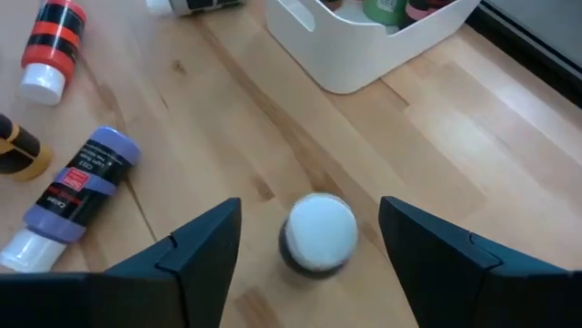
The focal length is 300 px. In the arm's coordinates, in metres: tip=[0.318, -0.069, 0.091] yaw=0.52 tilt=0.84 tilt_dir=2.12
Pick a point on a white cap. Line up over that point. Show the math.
White cap: at (317, 233)
Going straight down, the gripper lands at: (317, 216)
Gap right in the picture ≈ 0.000 m
Gap up in the picture ≈ -0.006 m
Picture right, in the arm's axes = (cos(yaw), sin(yaw)) = (cos(0.52), sin(0.52)) = (0.868, 0.497)
Picture up, in the arm's axes = (-sin(yaw), cos(yaw)) = (-0.497, 0.868)
Move = gap right · picture right + gap up · picture up = 0.000 · (0.868, 0.497) + (-0.006) · (-0.497, 0.868) = (0.003, -0.005) m
Target = tip + move = (0.318, -0.069) + (0.003, -0.005) = (0.321, -0.074) m
Distance to move = √(0.003² + (-0.005)²) = 0.006 m
Lined up before the move (within 0.02 m)? 0.006 < 0.02, so yes
